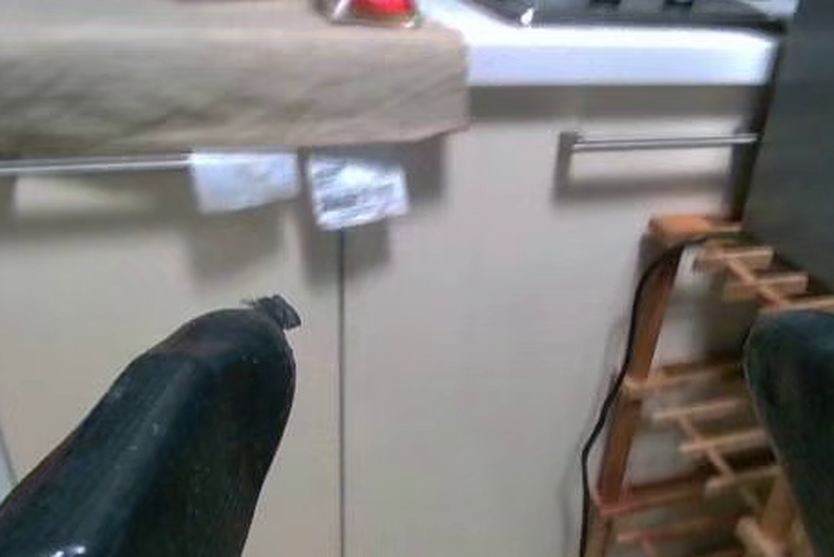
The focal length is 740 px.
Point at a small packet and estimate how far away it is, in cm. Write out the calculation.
Location: (354, 192)
Opposite edges: (311, 192), (406, 192)
Span in the image = 406 - 311 = 95 px
Physical span ≈ 7.5 cm
Depth = focal length * physical span / span in the image = 740 * 7.5 / 95 = 58.4 cm
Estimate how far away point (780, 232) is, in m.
0.641
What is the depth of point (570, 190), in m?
0.663
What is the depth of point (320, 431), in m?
0.719
